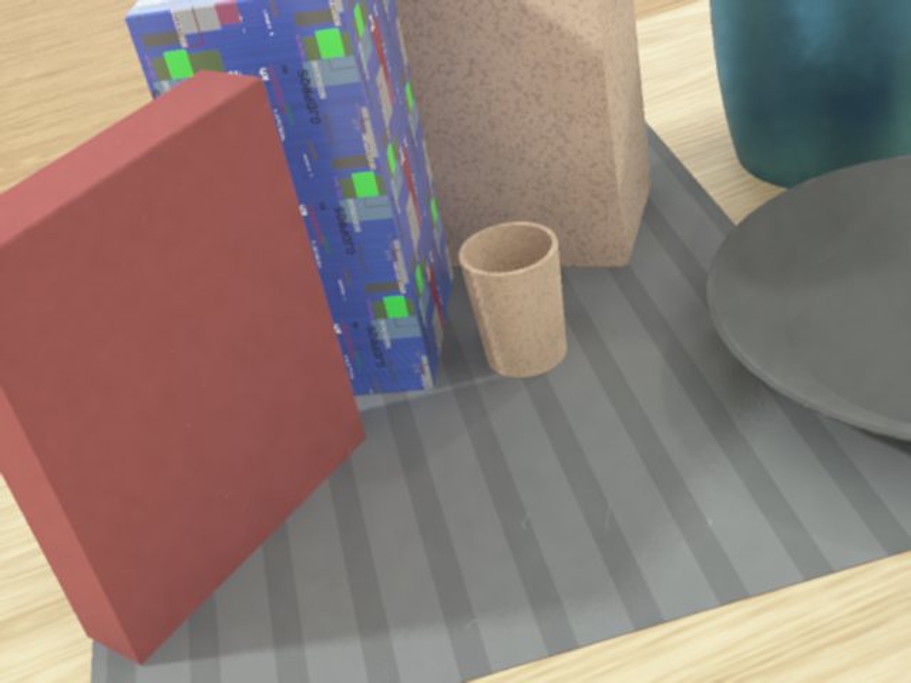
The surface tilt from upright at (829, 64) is 3 degrees.
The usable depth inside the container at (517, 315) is 5.0cm.
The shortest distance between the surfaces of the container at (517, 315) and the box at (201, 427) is 6.1cm.
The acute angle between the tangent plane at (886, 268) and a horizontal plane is 0 degrees.
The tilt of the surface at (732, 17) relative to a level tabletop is 89 degrees.
